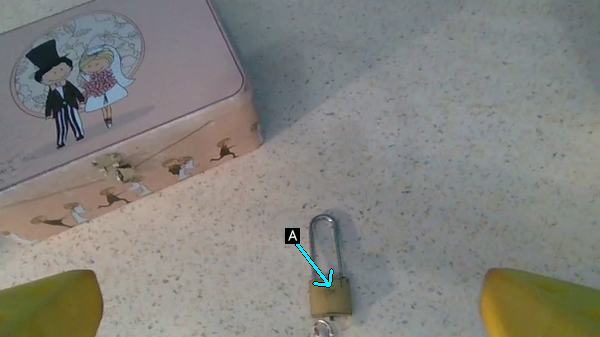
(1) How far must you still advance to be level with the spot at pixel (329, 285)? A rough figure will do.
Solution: ~14 cm.
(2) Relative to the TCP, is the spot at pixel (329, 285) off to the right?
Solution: Yes.
